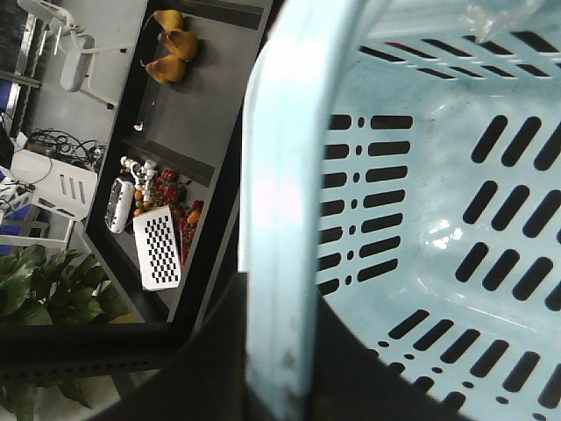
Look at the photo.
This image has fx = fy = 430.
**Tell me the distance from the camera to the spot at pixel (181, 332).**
about 36.9 inches

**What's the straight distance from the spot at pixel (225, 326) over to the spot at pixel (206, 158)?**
about 39.8 inches

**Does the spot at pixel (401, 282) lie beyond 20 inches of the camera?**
no

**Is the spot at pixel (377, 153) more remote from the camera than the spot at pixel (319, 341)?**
yes

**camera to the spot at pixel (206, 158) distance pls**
about 42.4 inches

